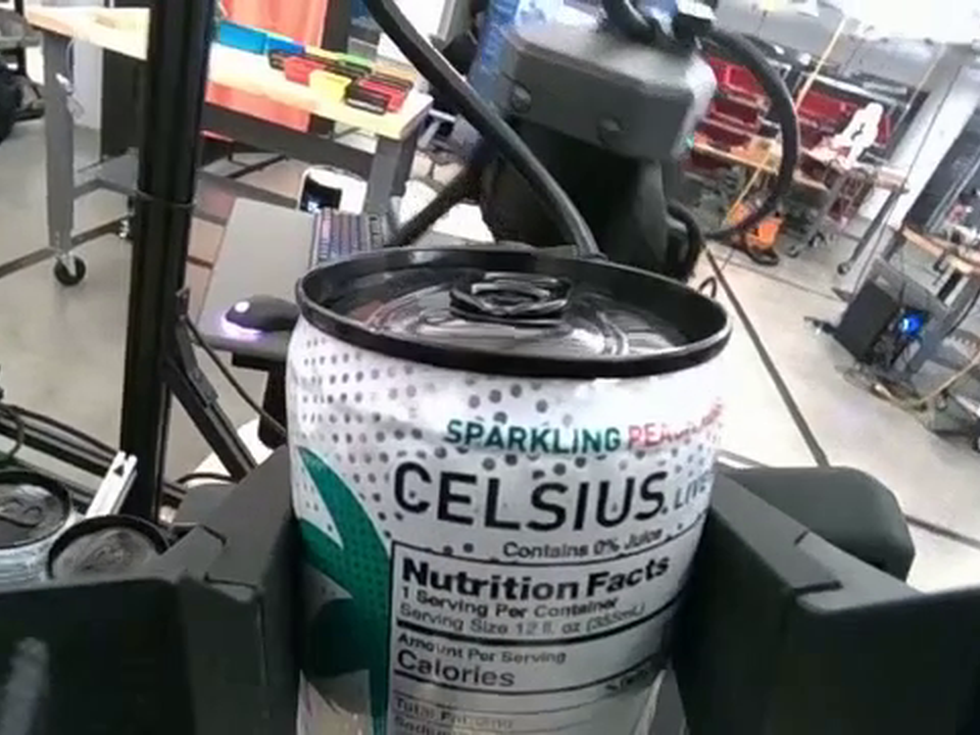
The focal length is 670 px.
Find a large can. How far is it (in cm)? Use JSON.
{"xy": [505, 376], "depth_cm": 6.8}
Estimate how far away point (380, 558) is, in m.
0.076
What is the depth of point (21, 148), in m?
3.618
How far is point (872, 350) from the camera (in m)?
4.858
